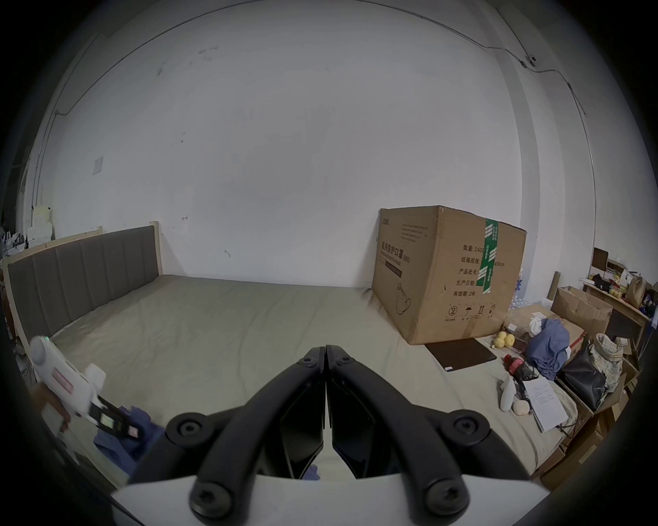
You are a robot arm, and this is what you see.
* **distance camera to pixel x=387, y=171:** 106.1 cm.
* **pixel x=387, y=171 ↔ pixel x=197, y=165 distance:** 120.1 cm.
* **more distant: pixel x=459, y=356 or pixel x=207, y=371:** Pixel x=459, y=356.
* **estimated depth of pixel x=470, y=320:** 62.8 cm.
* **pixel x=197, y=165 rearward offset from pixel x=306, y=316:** 16.8 cm.
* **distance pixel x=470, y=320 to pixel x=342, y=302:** 60.0 cm.
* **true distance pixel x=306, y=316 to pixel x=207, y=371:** 45.2 cm.
